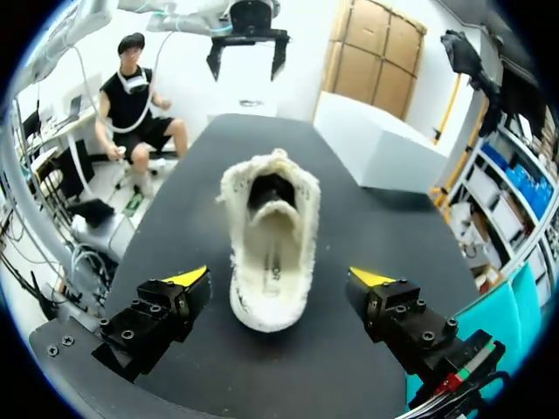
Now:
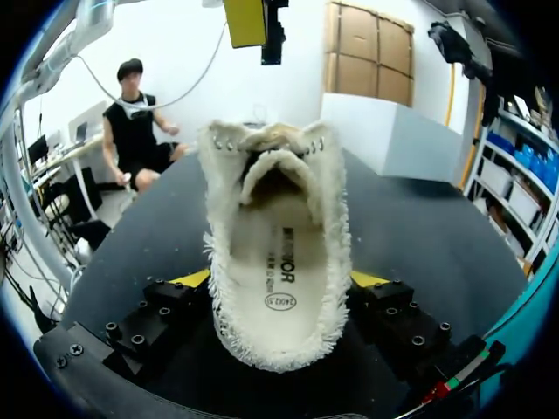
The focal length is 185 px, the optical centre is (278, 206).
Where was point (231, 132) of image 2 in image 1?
[244, 173]
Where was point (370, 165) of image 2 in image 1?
[352, 173]
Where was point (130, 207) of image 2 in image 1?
[147, 206]
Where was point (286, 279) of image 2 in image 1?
[274, 278]
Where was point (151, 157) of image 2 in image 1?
[146, 131]
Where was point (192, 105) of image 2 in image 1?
[190, 80]
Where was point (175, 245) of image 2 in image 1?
[195, 245]
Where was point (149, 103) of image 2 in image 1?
[147, 77]
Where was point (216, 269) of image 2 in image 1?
[240, 274]
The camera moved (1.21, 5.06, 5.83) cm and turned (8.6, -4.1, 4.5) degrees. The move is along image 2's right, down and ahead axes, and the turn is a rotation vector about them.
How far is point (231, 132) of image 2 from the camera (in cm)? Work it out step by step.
In image 1: (244, 173)
Lens distortion: too large to triangulate
Estimated depth ≈ 12.8 cm
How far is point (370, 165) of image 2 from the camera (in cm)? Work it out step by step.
In image 1: (352, 173)
Lens distortion: too large to triangulate
Estimated depth ≈ 33.9 cm
